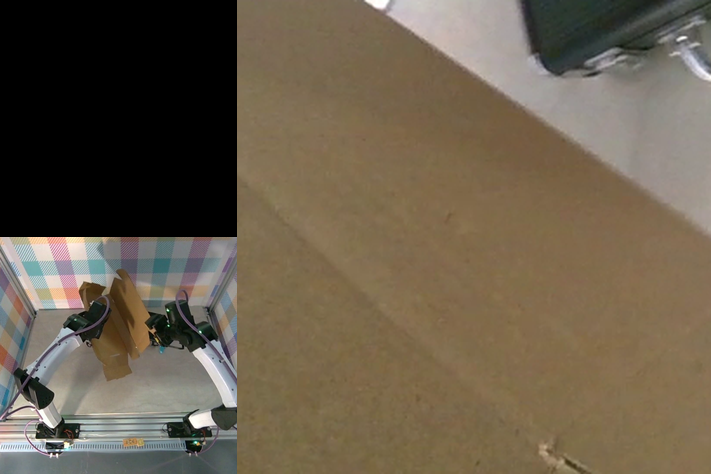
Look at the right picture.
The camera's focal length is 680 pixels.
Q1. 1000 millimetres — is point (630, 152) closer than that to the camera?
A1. yes

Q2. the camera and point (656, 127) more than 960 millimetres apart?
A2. no

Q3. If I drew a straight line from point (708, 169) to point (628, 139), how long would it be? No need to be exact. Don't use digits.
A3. seventy millimetres

